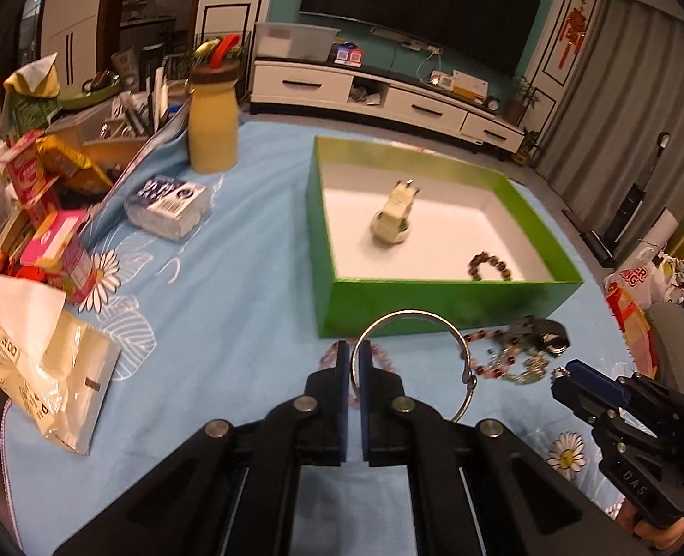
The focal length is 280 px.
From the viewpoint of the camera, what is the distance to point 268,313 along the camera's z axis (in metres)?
0.218

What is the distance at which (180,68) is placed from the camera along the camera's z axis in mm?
1187

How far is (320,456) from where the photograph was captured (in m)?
0.066

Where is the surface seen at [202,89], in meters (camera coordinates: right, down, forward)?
(-0.162, -0.215, 0.243)

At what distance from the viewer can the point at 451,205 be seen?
1.248 ft

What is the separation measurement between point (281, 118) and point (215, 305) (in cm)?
167.9

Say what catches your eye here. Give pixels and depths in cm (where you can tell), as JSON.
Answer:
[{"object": "yellow bottle", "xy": [213, 119], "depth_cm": 27.7}, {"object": "small white box", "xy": [167, 205], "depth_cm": 23.0}, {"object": "brown bead bracelet", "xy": [488, 266]}, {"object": "tissue bag", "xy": [47, 376]}, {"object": "silver bangle", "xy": [460, 343]}, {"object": "green box", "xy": [444, 299], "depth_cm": 19.3}]

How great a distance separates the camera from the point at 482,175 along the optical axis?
0.344 metres

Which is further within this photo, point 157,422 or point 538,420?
point 538,420

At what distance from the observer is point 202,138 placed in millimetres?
289

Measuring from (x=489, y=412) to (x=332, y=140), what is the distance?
31.0 centimetres

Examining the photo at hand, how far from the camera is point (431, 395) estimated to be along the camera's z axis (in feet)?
0.651

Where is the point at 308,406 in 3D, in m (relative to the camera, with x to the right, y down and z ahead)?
(-0.010, 0.038, 0.077)

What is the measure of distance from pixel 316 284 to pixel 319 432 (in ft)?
0.519

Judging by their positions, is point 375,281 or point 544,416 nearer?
point 375,281

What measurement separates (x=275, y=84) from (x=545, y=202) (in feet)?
6.788

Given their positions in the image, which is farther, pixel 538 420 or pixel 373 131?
pixel 373 131

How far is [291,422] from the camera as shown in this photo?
0.231ft
